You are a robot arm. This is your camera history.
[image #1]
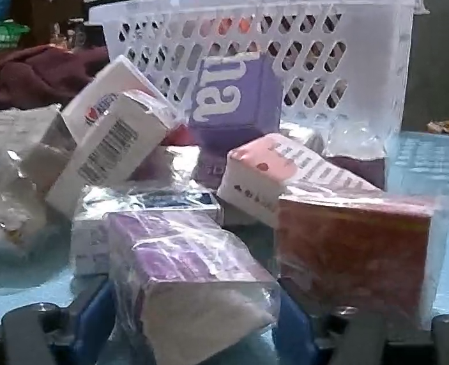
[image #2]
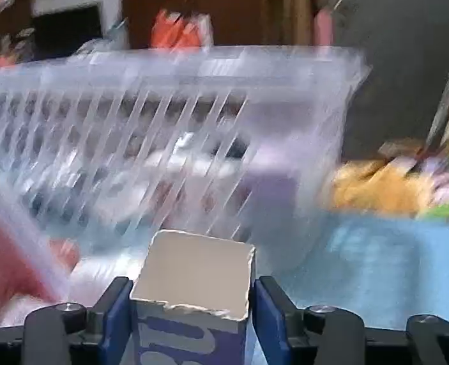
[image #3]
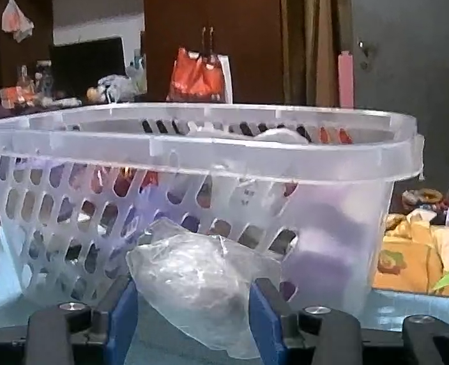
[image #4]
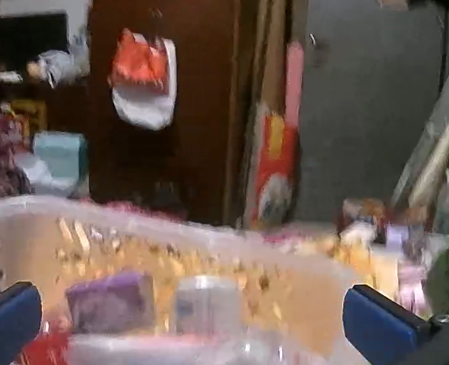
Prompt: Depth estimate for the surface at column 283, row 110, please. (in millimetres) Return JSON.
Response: {"answer_mm": 2590}

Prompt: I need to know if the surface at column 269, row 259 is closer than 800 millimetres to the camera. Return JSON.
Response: {"answer": true}

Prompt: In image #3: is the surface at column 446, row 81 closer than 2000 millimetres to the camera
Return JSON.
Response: {"answer": false}

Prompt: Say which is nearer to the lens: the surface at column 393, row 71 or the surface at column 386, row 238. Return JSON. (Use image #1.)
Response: {"answer": "surface at column 386, row 238"}

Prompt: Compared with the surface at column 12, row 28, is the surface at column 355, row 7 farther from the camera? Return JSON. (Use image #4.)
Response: {"answer": false}

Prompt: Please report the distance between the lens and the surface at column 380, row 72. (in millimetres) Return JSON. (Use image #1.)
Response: {"answer_mm": 316}

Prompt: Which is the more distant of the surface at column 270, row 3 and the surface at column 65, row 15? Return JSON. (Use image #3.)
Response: {"answer": "surface at column 65, row 15"}

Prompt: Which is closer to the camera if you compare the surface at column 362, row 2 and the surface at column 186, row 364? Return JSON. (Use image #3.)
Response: {"answer": "surface at column 186, row 364"}

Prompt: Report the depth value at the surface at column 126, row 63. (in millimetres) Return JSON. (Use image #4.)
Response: {"answer_mm": 2307}

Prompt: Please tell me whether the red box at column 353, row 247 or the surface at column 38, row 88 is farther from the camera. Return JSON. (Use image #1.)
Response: {"answer": "surface at column 38, row 88"}

